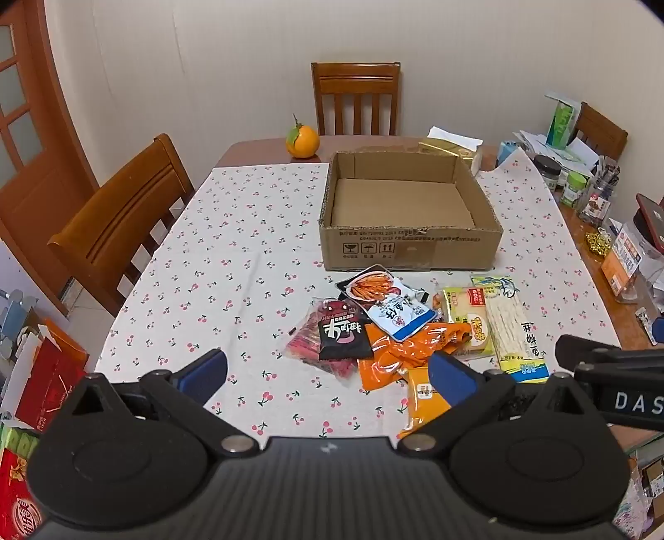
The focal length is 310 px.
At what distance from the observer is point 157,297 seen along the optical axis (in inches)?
16.72

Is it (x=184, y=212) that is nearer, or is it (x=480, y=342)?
(x=480, y=342)

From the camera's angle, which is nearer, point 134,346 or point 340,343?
point 340,343

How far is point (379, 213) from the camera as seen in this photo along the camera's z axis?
1.662 ft

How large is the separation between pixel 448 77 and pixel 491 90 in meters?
0.225

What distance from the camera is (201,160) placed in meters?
1.548

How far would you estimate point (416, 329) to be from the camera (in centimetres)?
33.1

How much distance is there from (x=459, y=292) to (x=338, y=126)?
118.4 centimetres

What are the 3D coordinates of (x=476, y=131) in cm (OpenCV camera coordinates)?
(73.8, -74.0, 128.9)

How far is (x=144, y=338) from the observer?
374 millimetres

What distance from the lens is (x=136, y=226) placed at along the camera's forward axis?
1.775 ft

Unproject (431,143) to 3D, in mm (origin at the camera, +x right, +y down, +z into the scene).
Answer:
(226, -297, 607)

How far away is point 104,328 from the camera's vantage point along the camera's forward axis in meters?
1.316

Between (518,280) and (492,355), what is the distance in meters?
0.147

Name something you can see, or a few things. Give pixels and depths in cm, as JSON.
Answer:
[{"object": "yellow cake packet", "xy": [467, 320], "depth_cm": 33.4}, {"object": "small orange packet", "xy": [423, 401], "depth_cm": 27.8}, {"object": "empty open cardboard box", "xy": [409, 245], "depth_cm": 39.5}, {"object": "orange bag", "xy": [409, 353], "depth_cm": 31.4}, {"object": "long yellow noodle-like packet", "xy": [513, 328], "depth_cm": 34.2}, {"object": "blue-white packet", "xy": [390, 305], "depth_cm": 35.2}]

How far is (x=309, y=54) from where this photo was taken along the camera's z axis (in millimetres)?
1107

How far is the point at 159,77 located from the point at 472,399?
177.1 centimetres

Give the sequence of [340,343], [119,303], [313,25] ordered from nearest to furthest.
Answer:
[340,343] → [119,303] → [313,25]
